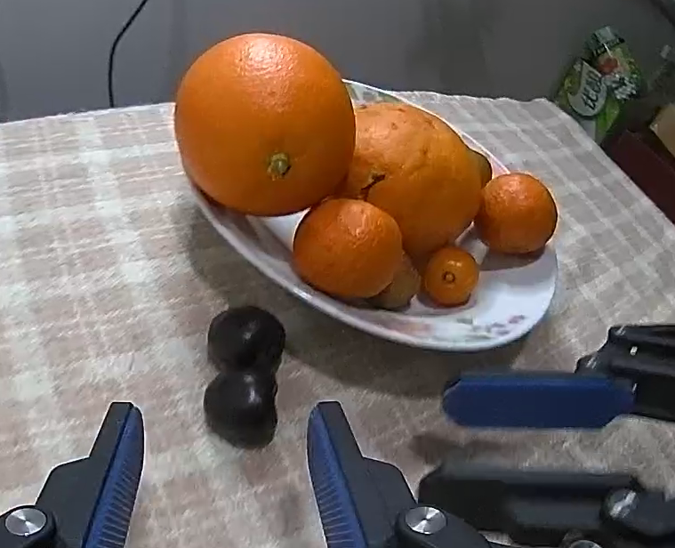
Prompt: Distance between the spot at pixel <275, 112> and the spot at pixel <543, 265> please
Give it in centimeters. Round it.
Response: 15

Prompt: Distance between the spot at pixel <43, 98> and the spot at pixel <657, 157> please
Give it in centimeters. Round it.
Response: 87

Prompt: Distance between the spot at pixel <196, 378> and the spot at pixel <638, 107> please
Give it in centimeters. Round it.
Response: 91

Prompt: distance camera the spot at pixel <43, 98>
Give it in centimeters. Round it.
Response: 41

